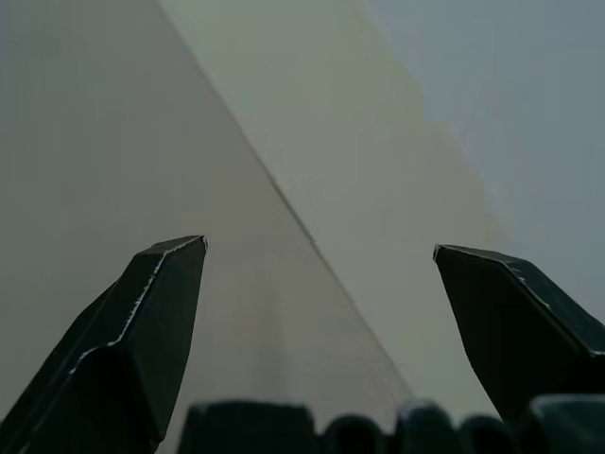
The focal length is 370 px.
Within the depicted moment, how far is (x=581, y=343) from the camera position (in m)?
0.056

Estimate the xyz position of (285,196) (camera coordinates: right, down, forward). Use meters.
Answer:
(-0.010, -0.024, 0.310)

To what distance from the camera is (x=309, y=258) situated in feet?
0.960

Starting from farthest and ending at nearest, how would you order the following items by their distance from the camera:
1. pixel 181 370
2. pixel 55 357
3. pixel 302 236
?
pixel 302 236 → pixel 181 370 → pixel 55 357

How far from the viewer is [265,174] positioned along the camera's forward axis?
0.306 meters

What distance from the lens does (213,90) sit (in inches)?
12.22

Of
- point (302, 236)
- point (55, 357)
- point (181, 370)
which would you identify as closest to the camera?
point (55, 357)

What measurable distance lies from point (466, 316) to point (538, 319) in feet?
0.078

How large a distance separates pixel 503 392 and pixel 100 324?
0.074 metres

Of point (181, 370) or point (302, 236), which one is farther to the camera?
point (302, 236)

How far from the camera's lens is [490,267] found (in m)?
0.075

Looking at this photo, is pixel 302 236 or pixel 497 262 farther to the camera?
pixel 302 236

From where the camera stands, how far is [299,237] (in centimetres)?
29.8

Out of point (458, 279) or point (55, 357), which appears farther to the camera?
point (458, 279)

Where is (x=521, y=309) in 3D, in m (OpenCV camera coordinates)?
(0.040, 0.015, 0.066)

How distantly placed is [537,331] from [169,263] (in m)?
0.068

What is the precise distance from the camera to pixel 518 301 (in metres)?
0.067

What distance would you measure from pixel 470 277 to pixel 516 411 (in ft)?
0.091

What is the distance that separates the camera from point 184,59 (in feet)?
1.002

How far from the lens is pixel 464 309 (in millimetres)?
87

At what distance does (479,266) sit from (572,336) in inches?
0.95

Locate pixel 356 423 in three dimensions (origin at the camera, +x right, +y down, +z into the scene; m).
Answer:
(0.010, 0.031, 0.059)
